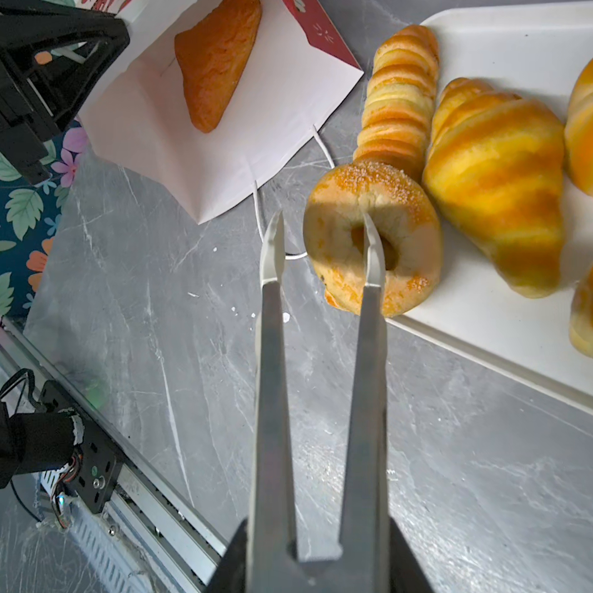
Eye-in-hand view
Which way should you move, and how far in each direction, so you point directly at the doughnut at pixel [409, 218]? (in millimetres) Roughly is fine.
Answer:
right: 59mm; up: 39mm
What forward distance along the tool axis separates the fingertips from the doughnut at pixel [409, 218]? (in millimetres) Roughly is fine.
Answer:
162mm
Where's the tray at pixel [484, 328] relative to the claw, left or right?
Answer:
right
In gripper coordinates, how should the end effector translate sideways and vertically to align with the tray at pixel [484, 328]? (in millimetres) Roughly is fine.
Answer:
right: 113mm; down: 27mm
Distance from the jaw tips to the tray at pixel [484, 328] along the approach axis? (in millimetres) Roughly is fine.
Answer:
155mm
